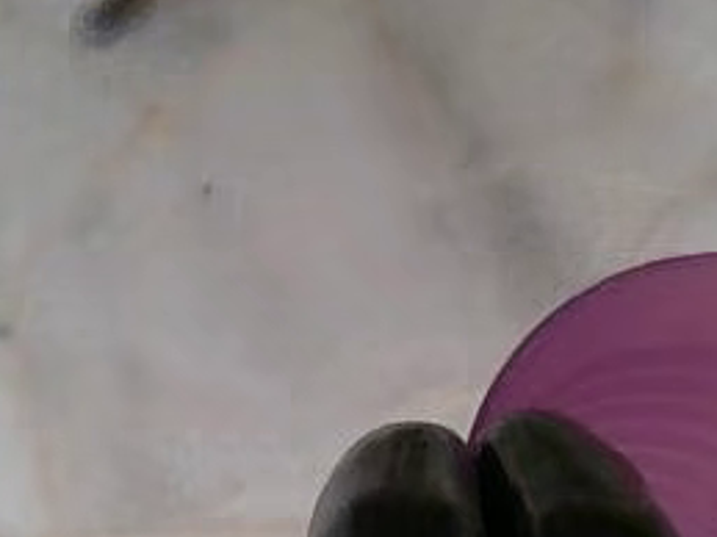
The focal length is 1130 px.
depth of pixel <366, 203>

79 cm

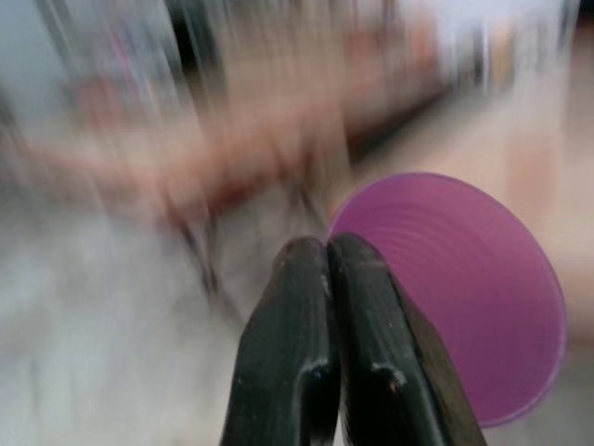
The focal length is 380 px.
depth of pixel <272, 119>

83 cm

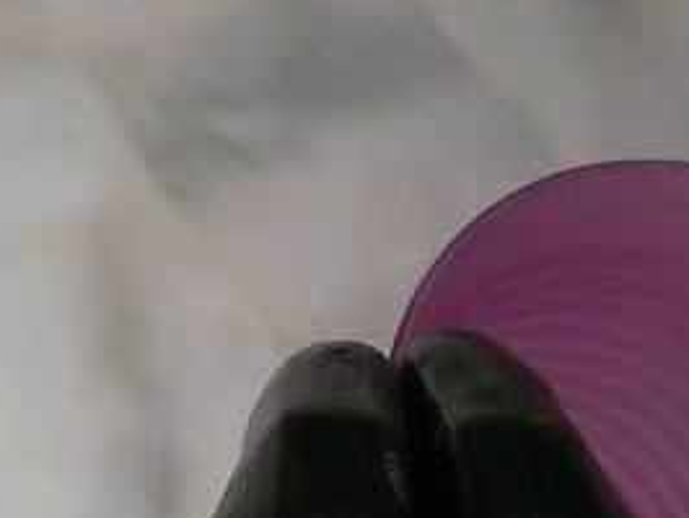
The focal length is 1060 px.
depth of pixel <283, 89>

85 cm

